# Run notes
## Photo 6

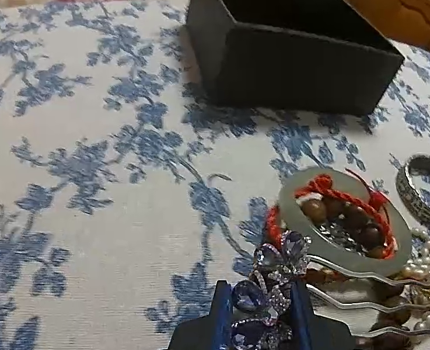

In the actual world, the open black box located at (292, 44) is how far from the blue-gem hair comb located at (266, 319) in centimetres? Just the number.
14.7
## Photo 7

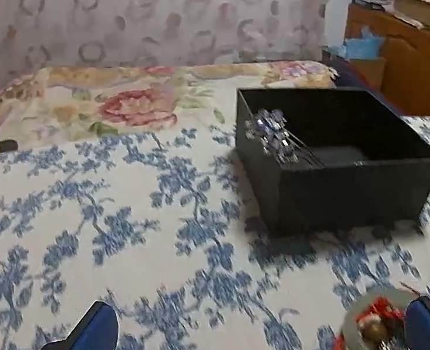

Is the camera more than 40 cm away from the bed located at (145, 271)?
Nope.
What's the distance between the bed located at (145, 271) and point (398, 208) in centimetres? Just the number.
18.2
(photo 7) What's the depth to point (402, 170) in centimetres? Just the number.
21.6
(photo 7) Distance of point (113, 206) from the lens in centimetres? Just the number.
26.4
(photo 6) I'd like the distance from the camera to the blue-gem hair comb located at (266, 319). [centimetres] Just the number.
11.9
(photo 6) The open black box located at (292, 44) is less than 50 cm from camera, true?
Yep.
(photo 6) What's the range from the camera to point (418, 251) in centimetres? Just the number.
17.3
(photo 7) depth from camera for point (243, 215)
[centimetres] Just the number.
25.5
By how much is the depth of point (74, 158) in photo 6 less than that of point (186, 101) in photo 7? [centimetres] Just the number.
96.4
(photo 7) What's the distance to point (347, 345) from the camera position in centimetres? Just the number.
15.3
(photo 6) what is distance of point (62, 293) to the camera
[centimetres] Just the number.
12.4
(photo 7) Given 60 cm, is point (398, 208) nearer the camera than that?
Yep.
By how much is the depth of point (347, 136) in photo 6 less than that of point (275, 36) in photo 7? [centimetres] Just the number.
184.5
